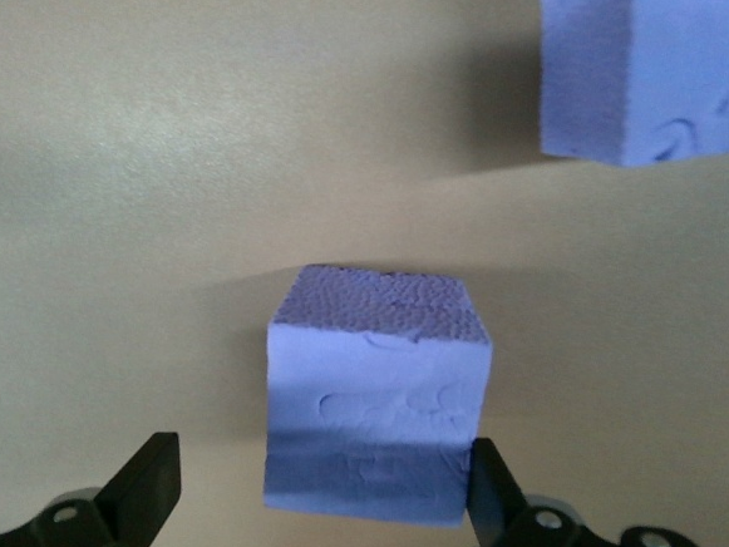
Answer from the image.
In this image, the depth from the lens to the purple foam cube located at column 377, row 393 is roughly 13 cm.
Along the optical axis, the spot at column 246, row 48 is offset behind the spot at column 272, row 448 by 2 cm.
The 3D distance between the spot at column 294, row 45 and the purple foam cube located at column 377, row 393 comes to 11 cm.
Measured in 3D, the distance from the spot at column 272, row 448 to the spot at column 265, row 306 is 6 cm.
